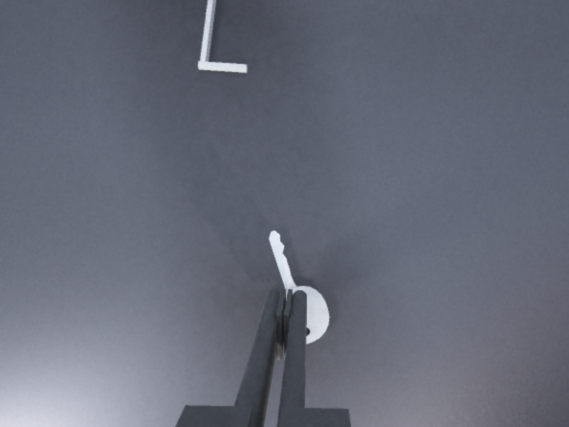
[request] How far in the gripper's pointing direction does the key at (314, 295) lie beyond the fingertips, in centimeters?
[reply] 1.5 centimeters
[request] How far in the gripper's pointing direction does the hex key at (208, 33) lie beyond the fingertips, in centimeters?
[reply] 6.1 centimeters
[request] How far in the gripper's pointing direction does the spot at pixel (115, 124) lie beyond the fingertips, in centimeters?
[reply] 4.6 centimeters
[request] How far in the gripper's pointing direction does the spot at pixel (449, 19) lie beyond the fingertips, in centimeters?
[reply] 7.2 centimeters
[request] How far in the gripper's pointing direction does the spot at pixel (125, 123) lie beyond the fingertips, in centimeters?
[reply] 4.7 centimeters
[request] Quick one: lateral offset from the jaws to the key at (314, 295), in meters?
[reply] right by 0.013 meters
